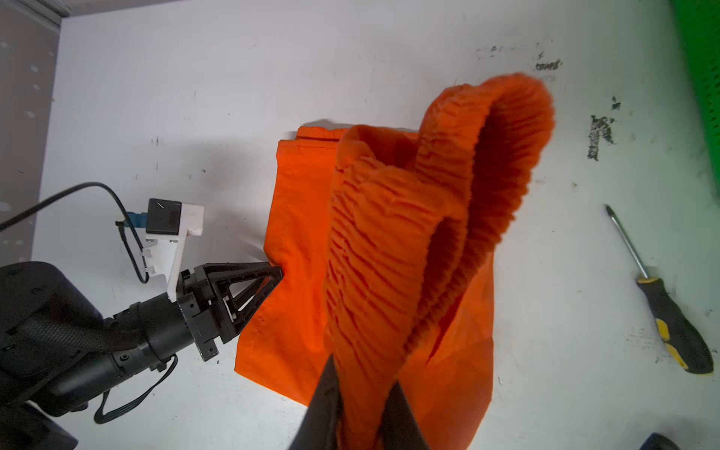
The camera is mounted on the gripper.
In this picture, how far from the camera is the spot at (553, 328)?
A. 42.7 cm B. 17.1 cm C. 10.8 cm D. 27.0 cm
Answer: D
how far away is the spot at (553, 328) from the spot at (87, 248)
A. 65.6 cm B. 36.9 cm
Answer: A
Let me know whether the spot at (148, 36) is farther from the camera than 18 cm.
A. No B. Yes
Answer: B
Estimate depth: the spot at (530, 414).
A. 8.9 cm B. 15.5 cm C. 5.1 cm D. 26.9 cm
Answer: D
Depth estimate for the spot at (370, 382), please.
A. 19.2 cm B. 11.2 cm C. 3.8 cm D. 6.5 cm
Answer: D
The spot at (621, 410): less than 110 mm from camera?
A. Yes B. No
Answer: B
